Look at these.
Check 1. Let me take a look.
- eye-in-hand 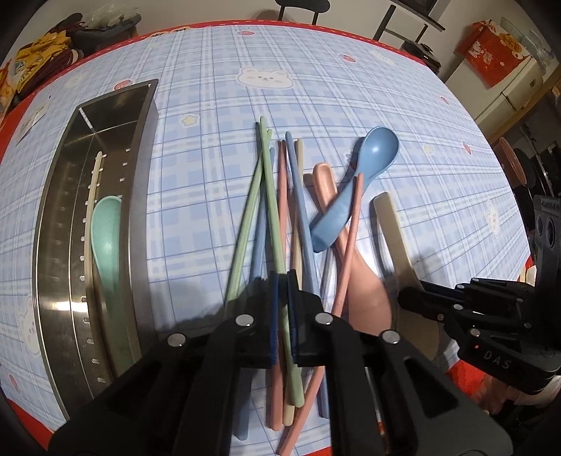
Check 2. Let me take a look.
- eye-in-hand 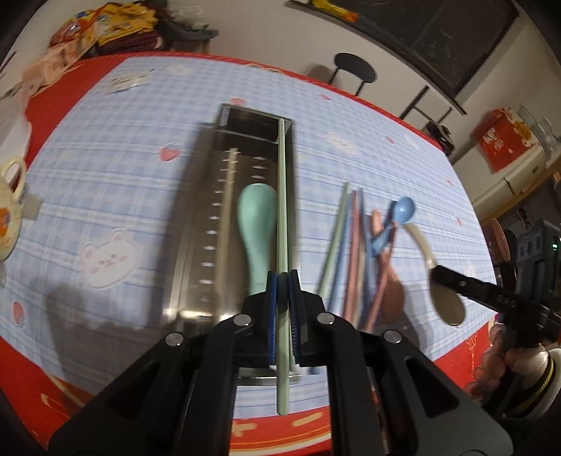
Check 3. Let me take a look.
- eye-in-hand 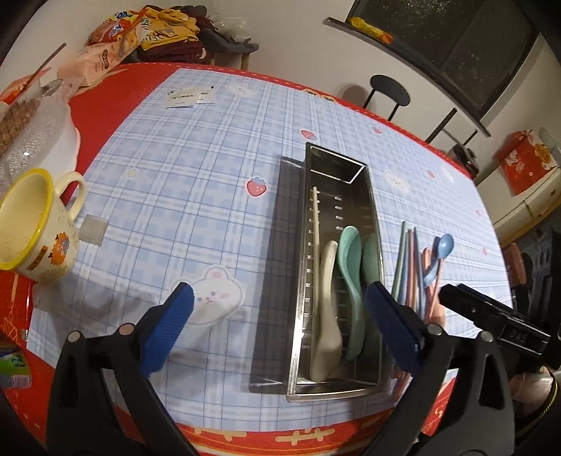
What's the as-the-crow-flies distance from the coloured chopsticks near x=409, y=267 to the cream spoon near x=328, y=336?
0.18m
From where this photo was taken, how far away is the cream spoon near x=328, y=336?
0.18m
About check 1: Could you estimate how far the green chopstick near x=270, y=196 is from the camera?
0.15m
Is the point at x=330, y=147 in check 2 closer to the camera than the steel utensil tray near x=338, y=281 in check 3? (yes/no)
no
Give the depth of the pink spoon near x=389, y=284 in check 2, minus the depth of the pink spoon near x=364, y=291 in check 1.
0.09m
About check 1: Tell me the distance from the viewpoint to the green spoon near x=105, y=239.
0.11m
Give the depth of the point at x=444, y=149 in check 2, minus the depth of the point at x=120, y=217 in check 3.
0.87m
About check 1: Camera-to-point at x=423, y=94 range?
0.30m
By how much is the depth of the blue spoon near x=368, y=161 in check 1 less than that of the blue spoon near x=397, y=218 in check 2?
0.11m
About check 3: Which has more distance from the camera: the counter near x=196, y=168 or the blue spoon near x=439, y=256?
the blue spoon
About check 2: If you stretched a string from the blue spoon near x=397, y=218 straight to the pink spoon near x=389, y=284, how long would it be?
0.11m
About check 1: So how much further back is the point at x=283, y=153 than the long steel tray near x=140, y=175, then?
0.05m
